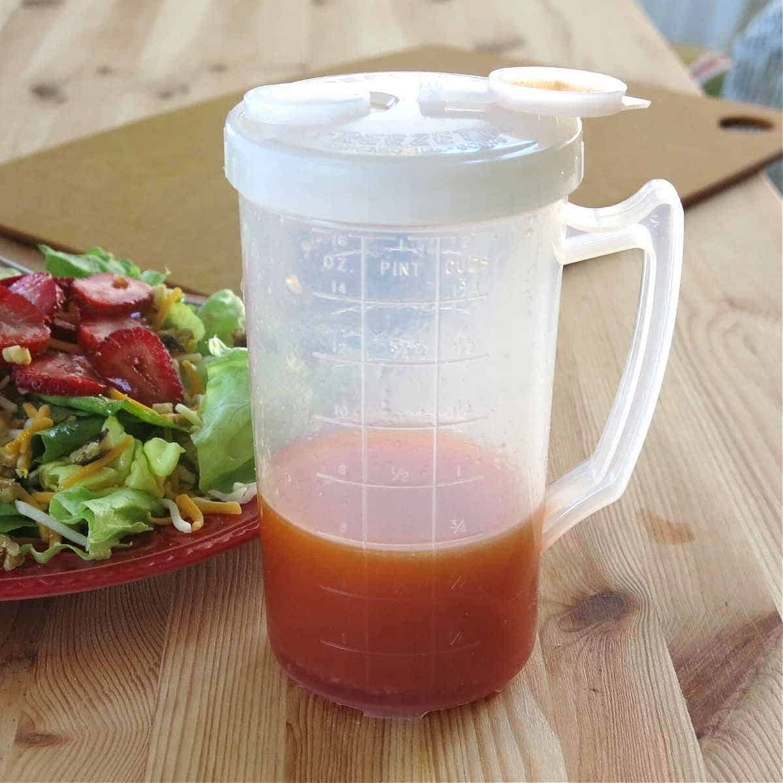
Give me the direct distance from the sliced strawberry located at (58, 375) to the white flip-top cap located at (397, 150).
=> I get 0.169 metres.
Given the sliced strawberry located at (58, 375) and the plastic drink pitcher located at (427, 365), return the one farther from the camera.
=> The more distant is the sliced strawberry.
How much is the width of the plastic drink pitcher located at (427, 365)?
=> Probably around 0.099 metres.
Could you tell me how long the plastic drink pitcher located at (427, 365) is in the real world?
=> Around 0.153 metres long.
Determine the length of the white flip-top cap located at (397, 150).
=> close to 0.079 metres
